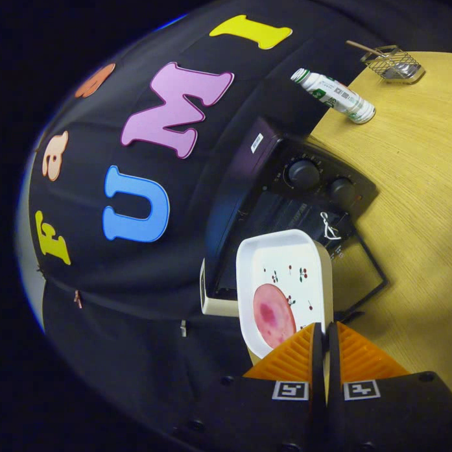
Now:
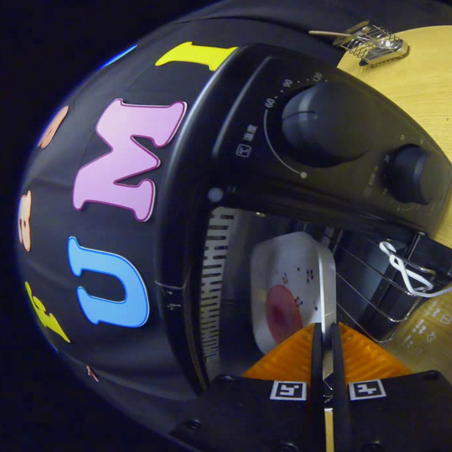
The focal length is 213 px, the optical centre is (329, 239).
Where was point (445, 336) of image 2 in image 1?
[342, 269]
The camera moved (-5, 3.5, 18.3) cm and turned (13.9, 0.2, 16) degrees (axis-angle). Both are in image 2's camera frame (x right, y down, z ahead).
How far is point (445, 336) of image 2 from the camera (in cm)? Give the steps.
Same point in image 1: (342, 269)
Lens distortion: too large to triangulate
Estimated depth ~ 14.0 cm
